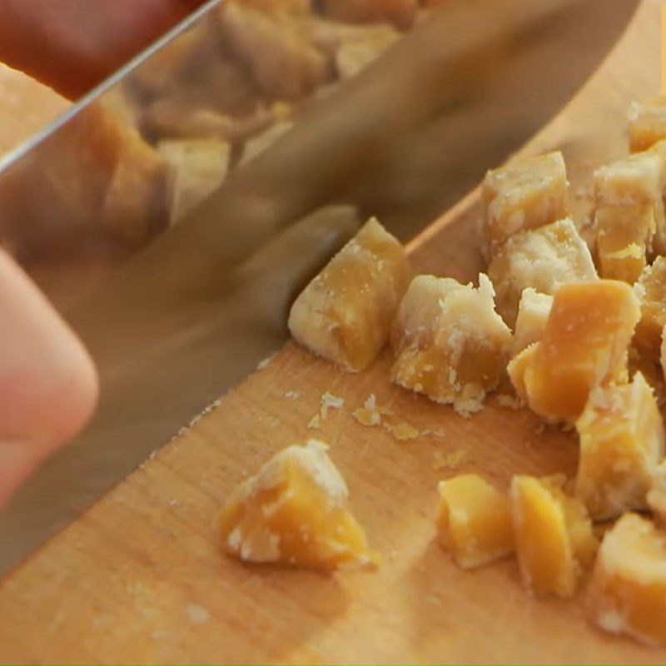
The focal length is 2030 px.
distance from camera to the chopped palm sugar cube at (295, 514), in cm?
24.9 centimetres.
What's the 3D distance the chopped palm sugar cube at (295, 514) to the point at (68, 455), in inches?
1.3 inches.
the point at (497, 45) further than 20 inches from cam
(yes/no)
No.
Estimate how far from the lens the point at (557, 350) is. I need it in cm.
25.9 centimetres.
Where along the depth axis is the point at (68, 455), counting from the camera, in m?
0.262 metres.
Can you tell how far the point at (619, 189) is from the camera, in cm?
28.8 centimetres.
